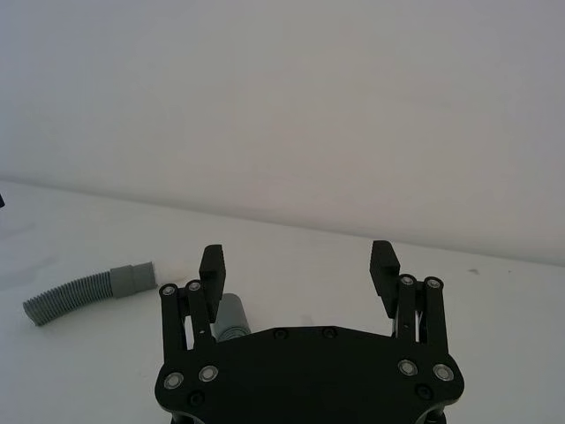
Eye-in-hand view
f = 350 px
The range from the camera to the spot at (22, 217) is 39 cm.
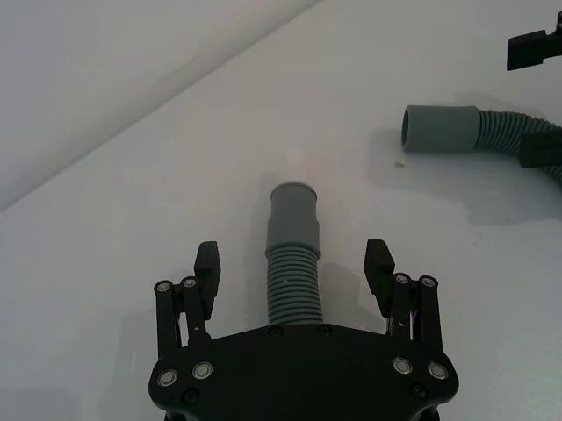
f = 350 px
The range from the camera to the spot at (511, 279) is 17 cm.
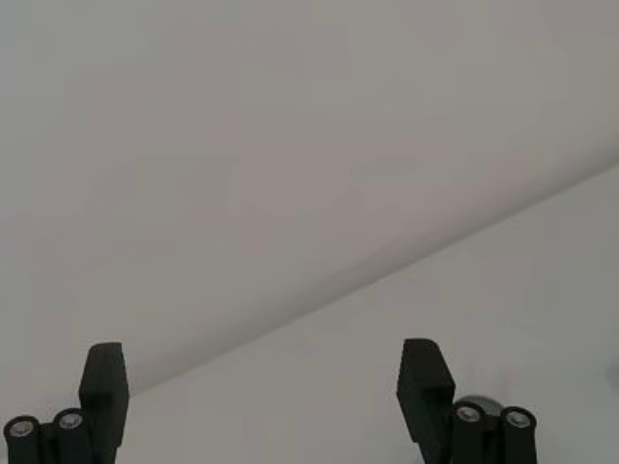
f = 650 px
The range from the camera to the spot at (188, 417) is 29 cm.
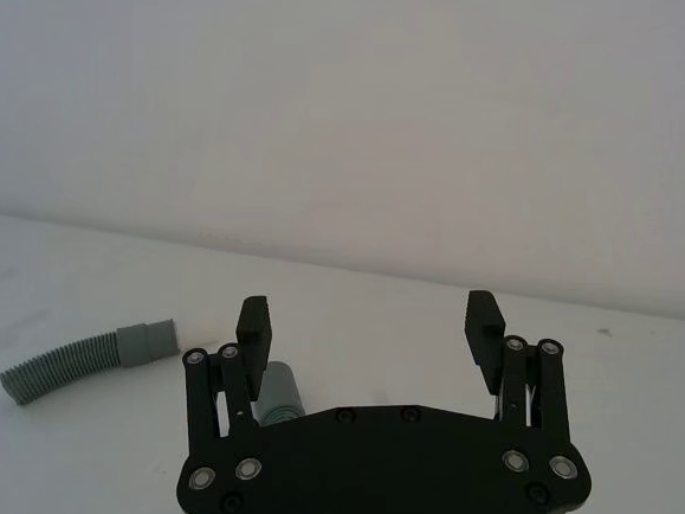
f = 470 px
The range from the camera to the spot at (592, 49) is 30 cm.
